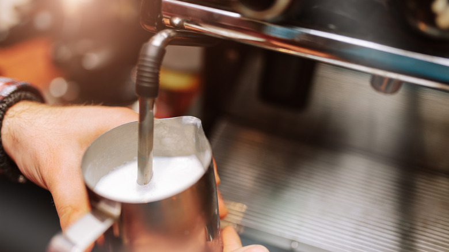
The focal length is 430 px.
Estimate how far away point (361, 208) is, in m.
0.495
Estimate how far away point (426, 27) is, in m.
0.312
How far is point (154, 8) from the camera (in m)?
0.358
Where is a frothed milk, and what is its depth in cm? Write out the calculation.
Position in the image: (158, 184)
Opposite edges: (95, 190), (203, 168)
Apparent size = √((203 − 95)² + (190 − 168)²) = 110 px
True size ≈ 8.7 cm
Depth = focal length × true size / apparent size = 430 × 8.7 / 110 = 34.0 cm
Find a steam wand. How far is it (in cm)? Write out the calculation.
Position in the image: (152, 91)
Opposite edges: (137, 182), (168, 29)
Apparent size = √((168 − 137)² + (182 − 29)²) = 156 px
True size ≈ 10.4 cm
Depth = focal length × true size / apparent size = 430 × 10.4 / 156 = 28.7 cm
